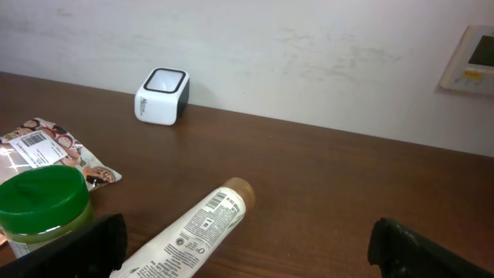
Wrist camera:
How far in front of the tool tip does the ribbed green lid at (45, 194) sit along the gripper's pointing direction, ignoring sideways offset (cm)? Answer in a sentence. Only counting the approach direction, the ribbed green lid at (45, 194) is forward of the fingertip plane by 10.4 cm.
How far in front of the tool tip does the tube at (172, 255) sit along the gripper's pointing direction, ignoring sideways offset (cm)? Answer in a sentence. Only counting the approach direction, the tube at (172, 255) is forward of the fingertip plane by 9.3 cm.
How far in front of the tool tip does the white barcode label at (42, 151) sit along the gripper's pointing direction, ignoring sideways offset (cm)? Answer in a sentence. Only counting the approach direction, the white barcode label at (42, 151) is forward of the fingertip plane by 22.5 cm.
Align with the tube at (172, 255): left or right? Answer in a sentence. To reach the tube at (172, 255), the hand has to go left.
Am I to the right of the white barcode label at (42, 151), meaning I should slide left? yes
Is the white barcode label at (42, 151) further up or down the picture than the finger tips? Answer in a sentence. The white barcode label at (42, 151) is further up in the picture.
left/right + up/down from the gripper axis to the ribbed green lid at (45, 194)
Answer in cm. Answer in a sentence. In the tool frame, pointing the fingers straight at the ribbed green lid at (45, 194) calls for a shift of 17.5 cm to the left and 6.3 cm down.
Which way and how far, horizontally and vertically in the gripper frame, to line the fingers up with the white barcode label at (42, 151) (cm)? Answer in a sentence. The in-plane displacement from the gripper axis to the white barcode label at (42, 151) amounts to 27.7 cm to the left and 8.5 cm down.
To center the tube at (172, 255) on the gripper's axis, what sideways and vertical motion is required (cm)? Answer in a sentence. The alignment correction needed for the tube at (172, 255) in gripper coordinates is 6.8 cm to the left and 12.5 cm down.
